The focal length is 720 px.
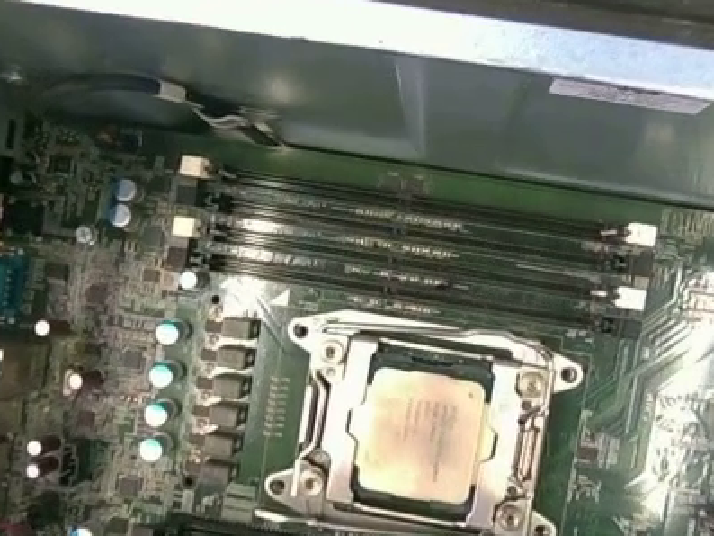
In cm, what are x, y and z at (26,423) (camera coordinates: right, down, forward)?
(-11.9, 5.6, 26.1)

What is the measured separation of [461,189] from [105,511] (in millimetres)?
172

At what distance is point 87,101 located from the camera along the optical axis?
228 millimetres

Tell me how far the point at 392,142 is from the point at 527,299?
72 millimetres

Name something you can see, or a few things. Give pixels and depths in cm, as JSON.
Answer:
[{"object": "cpu cover", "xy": [526, 443], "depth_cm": 23.7}]

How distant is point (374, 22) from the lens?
0.100 meters

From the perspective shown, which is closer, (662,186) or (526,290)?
(662,186)

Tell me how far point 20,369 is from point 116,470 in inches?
1.92

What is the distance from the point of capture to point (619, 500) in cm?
23.9

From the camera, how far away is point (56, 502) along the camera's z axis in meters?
0.259

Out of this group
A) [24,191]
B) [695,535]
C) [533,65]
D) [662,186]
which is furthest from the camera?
[24,191]

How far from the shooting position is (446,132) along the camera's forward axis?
197 millimetres

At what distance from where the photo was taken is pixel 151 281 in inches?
10.15

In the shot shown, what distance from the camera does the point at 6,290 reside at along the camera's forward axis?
0.846 ft

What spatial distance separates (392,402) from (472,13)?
0.533 ft

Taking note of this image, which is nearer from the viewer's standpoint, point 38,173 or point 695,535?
point 695,535

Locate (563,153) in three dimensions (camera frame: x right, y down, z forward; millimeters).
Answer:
(58, -32, 197)

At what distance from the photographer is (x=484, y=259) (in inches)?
9.60
